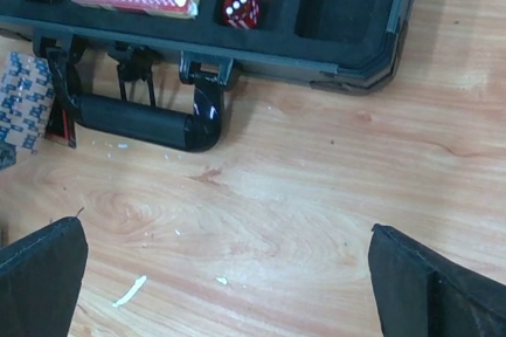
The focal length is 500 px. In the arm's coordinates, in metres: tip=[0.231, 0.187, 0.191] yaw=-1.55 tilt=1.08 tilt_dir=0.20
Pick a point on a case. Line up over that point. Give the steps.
Case: at (324, 43)
Where the gripper would land: (331, 243)
Gap right in the image ≈ 0.009 m
Gap up in the image ≈ 0.108 m
Image right, in the arm's axes = (cos(yaw), sin(yaw)) = (cos(-1.55), sin(-1.55)) = (0.021, -1.000)
Image up, in the arm's axes = (-sin(yaw), cos(yaw)) = (1.000, 0.021)
Move = gap right × image right + gap up × image up = 0.009 × (0.021, -1.000) + 0.108 × (1.000, 0.021) = (0.108, -0.007) m
Goal = tip + move = (0.231, 0.187) + (0.108, -0.007) = (0.339, 0.180) m
Distance to move = √(0.108² + (-0.007)²) = 0.108 m
Lined up before moving (within 0.02 m)? 0.108 ≥ 0.02, so no
